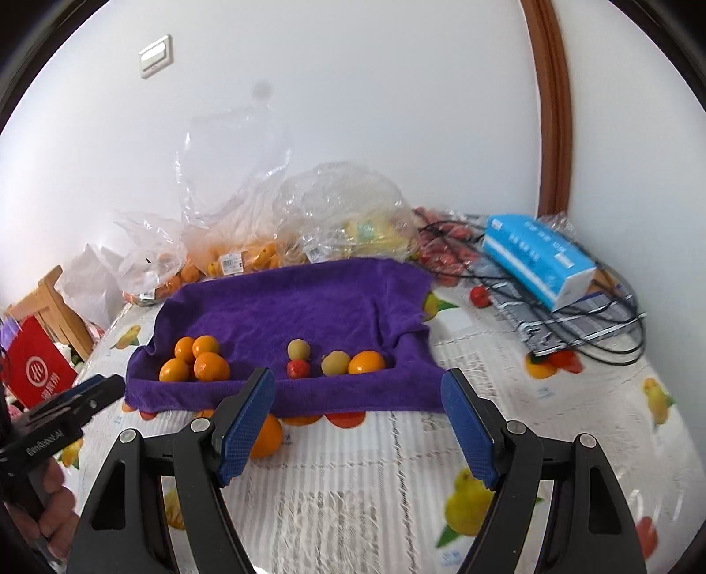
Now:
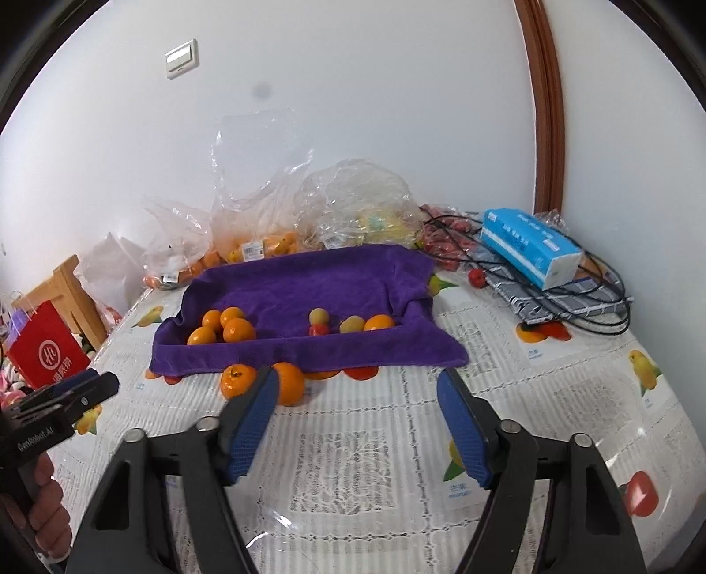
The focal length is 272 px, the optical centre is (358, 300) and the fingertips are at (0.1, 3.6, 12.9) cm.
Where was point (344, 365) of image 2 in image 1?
[326, 410]
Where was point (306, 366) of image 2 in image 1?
[283, 412]
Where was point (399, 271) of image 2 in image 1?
[391, 292]
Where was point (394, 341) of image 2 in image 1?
[383, 386]
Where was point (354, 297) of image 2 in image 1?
[340, 320]
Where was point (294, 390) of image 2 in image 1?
[271, 439]
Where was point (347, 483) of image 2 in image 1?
[330, 549]
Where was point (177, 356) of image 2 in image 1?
[148, 392]
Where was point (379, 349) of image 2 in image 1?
[366, 394]
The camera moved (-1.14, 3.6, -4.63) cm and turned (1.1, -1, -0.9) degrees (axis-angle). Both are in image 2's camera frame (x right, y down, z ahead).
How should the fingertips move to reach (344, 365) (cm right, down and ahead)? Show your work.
In image 1: (326, 410)
Lens distortion: too large to triangulate
Estimated depth ≈ 27.2 cm
Right of the camera = (x − centre x) × depth ÷ focal length = (344 − 358) × 27.2 ÷ 272 = -1.4 cm
Down from the camera = (y − centre y) × depth ÷ focal length = (365 − 300) × 27.2 ÷ 272 = 6.5 cm
From the fingertips = (right, down, depth) − fingertips = (-1.4, 6.5, 27.2) − (0.1, 3.6, 12.9) = (-1.5, 2.9, 14.3) cm
Between the fingers? no
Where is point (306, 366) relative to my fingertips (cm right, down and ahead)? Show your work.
In image 1: (283, 412)
Lens distortion: too large to triangulate
Estimated depth ≈ 27.2 cm
Right of the camera ≈ -5.4 cm
Down from the camera ≈ 6.8 cm
From the fingertips = (right, down, depth) − fingertips = (-5.4, 6.8, 27.2) − (0.1, 3.6, 12.9) = (-5.5, 3.2, 14.3) cm
Between the fingers? no
